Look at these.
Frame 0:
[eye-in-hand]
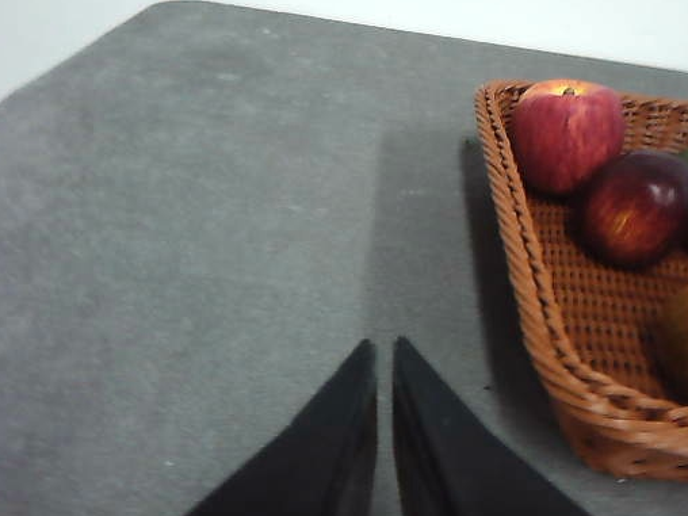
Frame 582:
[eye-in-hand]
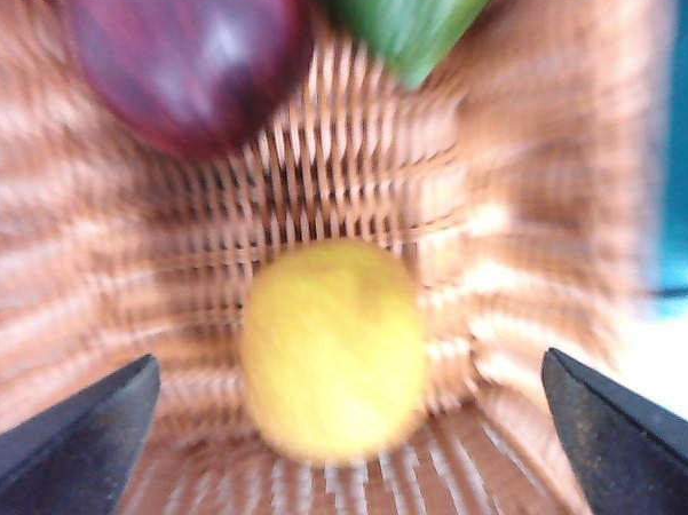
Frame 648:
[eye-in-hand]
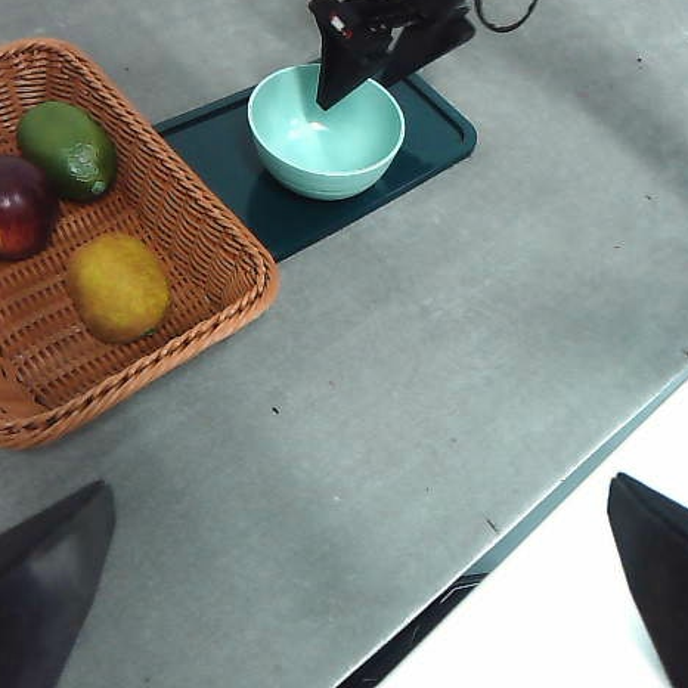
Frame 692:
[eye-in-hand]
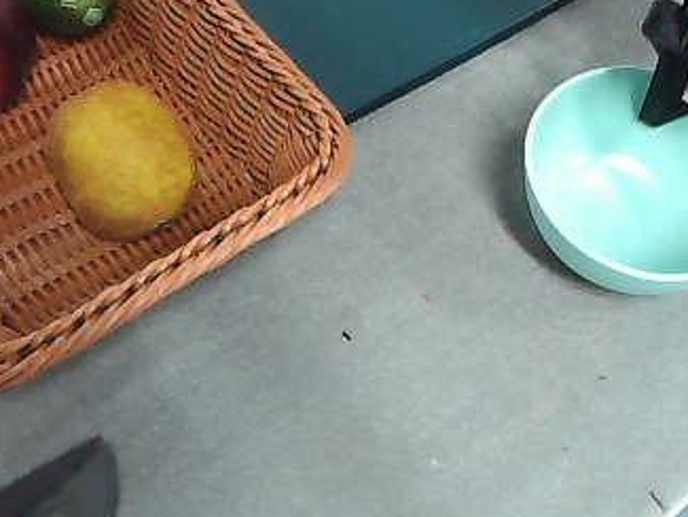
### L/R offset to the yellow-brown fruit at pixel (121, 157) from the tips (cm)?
15.2 cm left

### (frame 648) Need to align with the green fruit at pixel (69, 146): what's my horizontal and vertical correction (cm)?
20.1 cm left; 3.0 cm up

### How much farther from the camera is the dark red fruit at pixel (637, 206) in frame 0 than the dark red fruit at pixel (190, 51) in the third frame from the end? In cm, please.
20.5 cm

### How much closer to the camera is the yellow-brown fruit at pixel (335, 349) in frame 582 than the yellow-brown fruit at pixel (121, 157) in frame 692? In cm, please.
27.2 cm

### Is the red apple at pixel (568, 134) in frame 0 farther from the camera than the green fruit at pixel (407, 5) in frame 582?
Yes

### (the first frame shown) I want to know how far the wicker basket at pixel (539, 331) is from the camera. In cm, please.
21.8 cm

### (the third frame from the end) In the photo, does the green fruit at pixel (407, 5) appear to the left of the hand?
No

